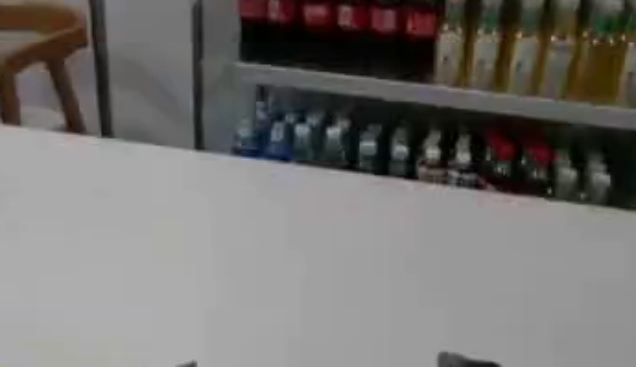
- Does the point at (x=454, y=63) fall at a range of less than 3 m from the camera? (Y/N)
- Y.
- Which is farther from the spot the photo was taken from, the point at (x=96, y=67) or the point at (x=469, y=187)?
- The point at (x=96, y=67).
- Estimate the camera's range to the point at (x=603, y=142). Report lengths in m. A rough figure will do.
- 1.4 m.
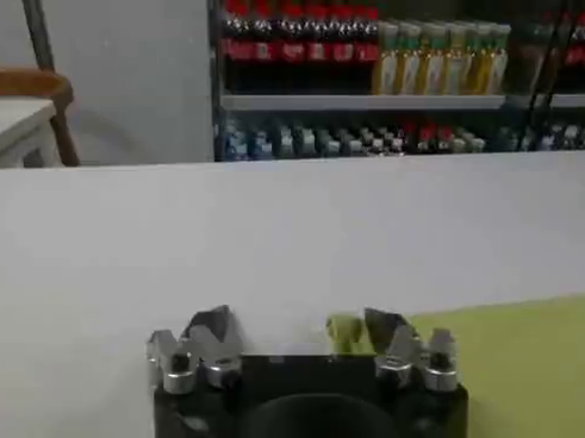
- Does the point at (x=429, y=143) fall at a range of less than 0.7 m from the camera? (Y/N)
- N.
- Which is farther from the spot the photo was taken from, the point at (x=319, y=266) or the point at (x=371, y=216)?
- The point at (x=371, y=216).
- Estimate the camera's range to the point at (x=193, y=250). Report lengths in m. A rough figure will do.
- 0.3 m.
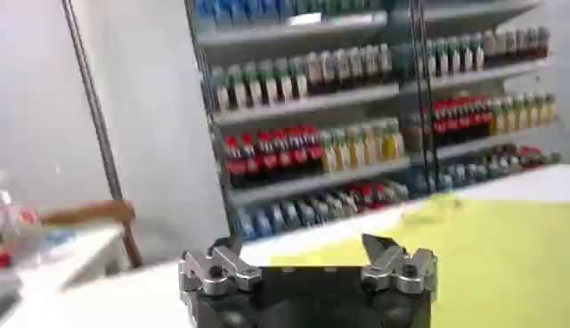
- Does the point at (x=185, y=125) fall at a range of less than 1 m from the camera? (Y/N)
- N.
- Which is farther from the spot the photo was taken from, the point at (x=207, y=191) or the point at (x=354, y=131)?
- The point at (x=207, y=191).
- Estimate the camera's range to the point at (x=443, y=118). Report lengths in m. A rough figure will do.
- 1.5 m.
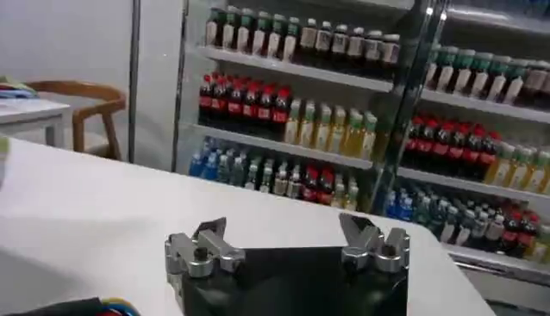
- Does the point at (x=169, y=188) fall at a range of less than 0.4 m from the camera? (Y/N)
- N.
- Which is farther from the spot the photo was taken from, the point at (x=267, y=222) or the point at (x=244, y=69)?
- The point at (x=244, y=69).
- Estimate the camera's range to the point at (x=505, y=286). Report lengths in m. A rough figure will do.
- 1.3 m.
